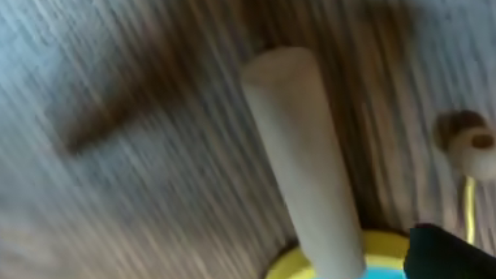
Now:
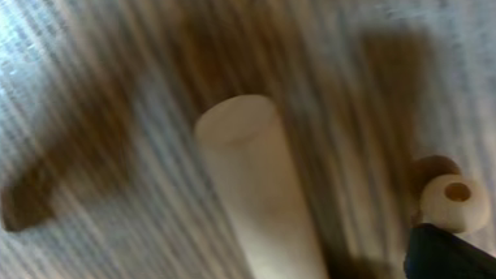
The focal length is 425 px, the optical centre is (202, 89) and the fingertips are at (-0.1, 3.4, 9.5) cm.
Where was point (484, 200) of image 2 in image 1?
out of view
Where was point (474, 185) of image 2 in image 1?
out of view
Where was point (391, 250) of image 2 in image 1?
[418, 196]
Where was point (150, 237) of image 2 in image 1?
[194, 182]
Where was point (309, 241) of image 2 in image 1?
[341, 182]
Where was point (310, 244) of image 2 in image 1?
[343, 184]
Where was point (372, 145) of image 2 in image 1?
[404, 97]
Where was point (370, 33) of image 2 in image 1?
out of view
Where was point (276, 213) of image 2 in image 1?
[311, 150]
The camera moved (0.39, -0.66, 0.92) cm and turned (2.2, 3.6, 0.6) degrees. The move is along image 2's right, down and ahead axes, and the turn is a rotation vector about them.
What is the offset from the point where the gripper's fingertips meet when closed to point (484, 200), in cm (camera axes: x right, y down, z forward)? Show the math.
Match in image 1: out of view, so can't triangulate
Depth by eye ≈ 8.5 cm
Right of the camera = (x − centre x) × depth / focal length = (484 − 202) × 8.5 / 425 = 5.6 cm
Down from the camera = (y − centre y) × depth / focal length = (200 − 89) × 8.5 / 425 = 2.2 cm
From the fingertips = (right, down, depth) − fingertips = (5.6, 2.2, 8.5) − (-0.1, 3.4, 9.5) = (5.7, -1.2, -1.0) cm
Between the fingers? no
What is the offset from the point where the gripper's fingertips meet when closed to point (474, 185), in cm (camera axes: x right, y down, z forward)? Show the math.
Match in image 1: out of view, so can't triangulate
Depth by eye ≈ 8.5 cm
Right of the camera = (x − centre x) × depth / focal length = (474 − 202) × 8.5 / 425 = 5.4 cm
Down from the camera = (y − centre y) × depth / focal length = (185 − 89) × 8.5 / 425 = 1.9 cm
From the fingertips = (right, down, depth) − fingertips = (5.4, 1.9, 8.5) − (-0.1, 3.4, 9.5) = (5.5, -1.5, -1.0) cm
Between the fingers? no
